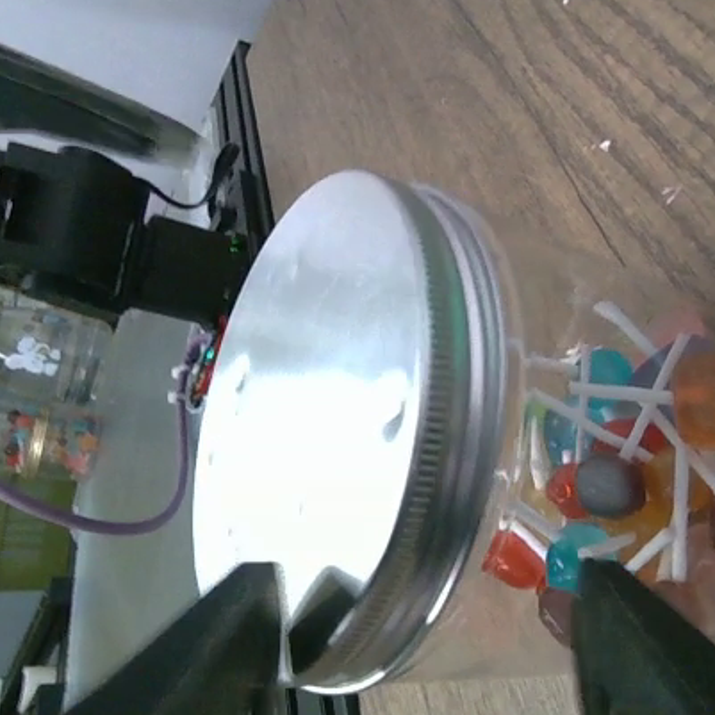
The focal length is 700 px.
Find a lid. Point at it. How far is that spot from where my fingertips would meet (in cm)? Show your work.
Where the fingertips would meet: at (428, 602), depth ≈ 9.5 cm
Lid: at (352, 432), depth ≈ 9.7 cm
Forward = object depth − fingertip depth = 9.7 − 9.5 = 0.2 cm
Right of the fingertips ≈ -1.1 cm
Down from the fingertips ≈ -2.3 cm
Straight-line distance = √(forward² + right² + down²) = √(0.2² + (-1.1)² + (-2.3)²) = 2.6 cm
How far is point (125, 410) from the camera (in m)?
0.717
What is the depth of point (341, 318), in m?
0.107
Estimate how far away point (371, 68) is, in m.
0.376
